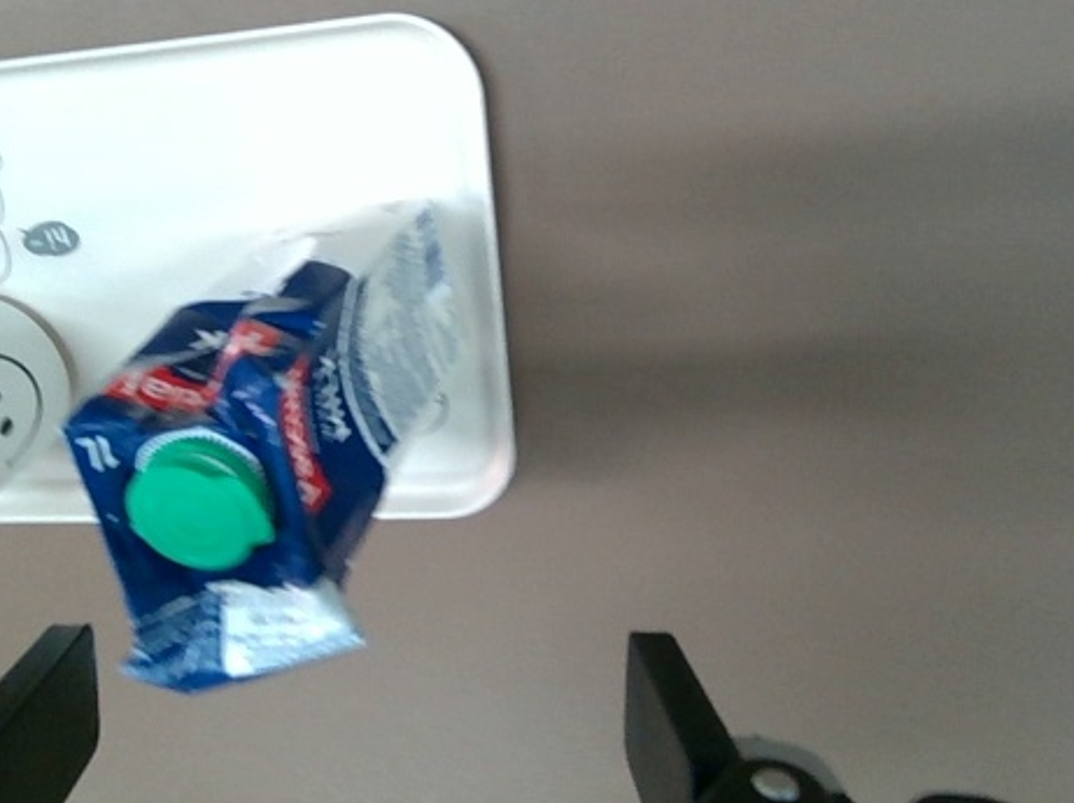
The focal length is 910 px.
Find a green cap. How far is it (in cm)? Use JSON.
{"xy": [199, 496], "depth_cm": 20.0}
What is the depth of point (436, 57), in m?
0.35
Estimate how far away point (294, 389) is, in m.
0.21
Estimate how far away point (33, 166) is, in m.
0.39
